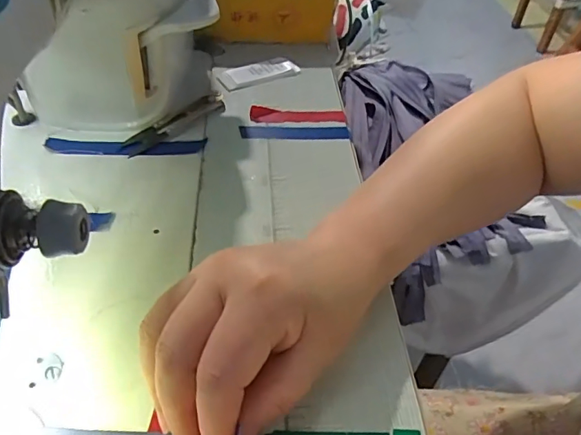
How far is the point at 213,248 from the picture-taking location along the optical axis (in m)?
0.31

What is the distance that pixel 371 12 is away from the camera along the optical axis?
4.319 feet

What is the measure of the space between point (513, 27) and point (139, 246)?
8.510 ft

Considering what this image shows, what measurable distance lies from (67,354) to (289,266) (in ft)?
0.44

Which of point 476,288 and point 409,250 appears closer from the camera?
point 409,250

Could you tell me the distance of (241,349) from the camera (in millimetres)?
190

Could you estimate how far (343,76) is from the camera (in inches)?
32.32

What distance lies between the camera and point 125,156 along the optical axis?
0.37m

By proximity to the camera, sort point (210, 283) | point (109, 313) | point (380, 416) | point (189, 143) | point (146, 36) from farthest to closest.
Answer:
point (189, 143), point (146, 36), point (109, 313), point (380, 416), point (210, 283)

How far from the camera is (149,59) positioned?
1.165ft

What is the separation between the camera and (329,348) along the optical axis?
0.714 feet

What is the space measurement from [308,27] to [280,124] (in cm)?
15.2

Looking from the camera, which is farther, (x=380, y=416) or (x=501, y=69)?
(x=501, y=69)

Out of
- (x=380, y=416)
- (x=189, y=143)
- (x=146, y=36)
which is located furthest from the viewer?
(x=189, y=143)

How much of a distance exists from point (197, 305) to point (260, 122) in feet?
0.77

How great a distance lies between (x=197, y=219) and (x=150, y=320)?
0.11 metres

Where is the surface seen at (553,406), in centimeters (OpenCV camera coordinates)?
(21.5, 15.5, 41.0)

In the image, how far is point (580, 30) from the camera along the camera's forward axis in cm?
202.3

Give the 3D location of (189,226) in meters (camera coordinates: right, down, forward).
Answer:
(-0.068, 0.006, 0.319)

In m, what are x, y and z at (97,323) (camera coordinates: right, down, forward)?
(-0.107, 0.059, 0.261)

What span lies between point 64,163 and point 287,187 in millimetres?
171

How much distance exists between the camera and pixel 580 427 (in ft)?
1.24

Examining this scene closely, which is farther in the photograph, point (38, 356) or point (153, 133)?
point (153, 133)
